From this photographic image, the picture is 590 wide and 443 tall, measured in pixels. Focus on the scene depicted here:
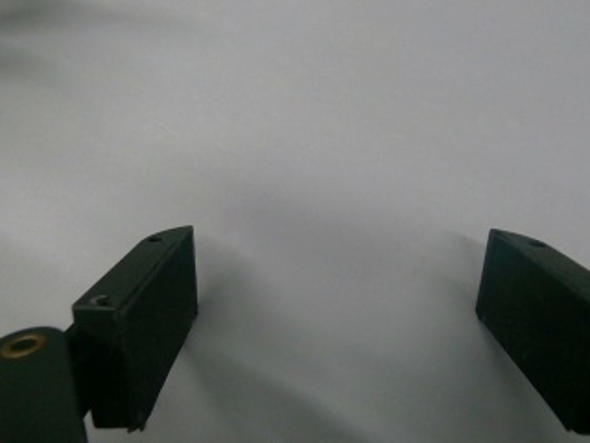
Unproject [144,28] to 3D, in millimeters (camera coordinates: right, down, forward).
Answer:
(-60, -77, 161)

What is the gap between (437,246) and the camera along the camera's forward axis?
11.1 cm

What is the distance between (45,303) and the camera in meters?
0.104

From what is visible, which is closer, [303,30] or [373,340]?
[373,340]

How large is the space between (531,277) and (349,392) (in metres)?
0.047

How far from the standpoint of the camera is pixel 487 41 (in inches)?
6.16

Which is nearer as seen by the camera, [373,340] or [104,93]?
[373,340]

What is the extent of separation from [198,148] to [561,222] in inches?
4.41

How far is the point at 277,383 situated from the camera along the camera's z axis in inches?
3.68

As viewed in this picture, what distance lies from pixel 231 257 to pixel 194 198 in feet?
0.076

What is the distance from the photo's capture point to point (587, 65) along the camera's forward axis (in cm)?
14.9

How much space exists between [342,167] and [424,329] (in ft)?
0.177

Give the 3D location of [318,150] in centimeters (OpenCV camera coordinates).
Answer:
(0.7, -2.3, 12.9)

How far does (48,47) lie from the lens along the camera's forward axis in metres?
0.155

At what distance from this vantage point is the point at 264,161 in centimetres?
12.7

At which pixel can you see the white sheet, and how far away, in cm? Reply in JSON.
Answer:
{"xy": [336, 312], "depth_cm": 10.2}

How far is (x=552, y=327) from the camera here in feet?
0.218

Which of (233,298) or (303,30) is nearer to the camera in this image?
(233,298)
